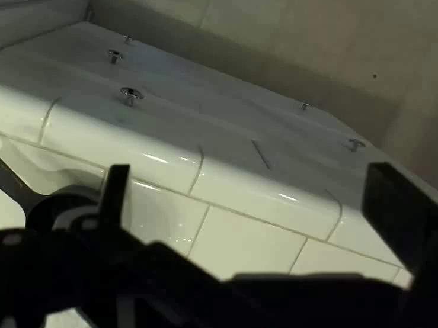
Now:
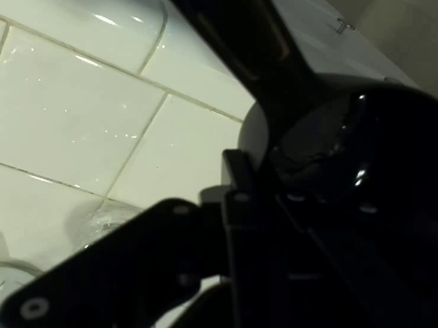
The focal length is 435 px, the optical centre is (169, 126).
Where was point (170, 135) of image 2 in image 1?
[215, 236]
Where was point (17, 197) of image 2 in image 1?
hidden
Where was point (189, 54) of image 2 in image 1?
[220, 177]
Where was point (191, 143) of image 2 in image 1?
[231, 241]
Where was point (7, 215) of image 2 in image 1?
hidden
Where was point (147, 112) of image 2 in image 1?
[197, 220]
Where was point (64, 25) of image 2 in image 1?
[139, 167]
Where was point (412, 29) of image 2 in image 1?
out of view
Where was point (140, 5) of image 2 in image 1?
[185, 149]
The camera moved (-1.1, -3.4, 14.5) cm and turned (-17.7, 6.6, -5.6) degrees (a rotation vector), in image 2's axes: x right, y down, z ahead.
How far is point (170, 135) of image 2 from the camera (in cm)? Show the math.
In image 1: (215, 236)
Lens distortion: small
Corrected for the turn = (215, 236) rotated by (17.7, -6.6, 5.6) degrees = (160, 101)
Shift in y = 101 - 135 = -34 px
Pixels from centre = 101 - 126 = -25 px
Depth = (focal length * move down - pixels from centre * move ahead) / shift = (435 * (-3.4) - (-25) * 14.5) / (-34) = (-1479 - (-362.5)) / (-34) = -1116.5 / (-34) = 32.8 cm
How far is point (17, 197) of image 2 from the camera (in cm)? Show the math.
In image 1: hidden, so can't triangulate
Depth by eye ≈ 35.0 cm
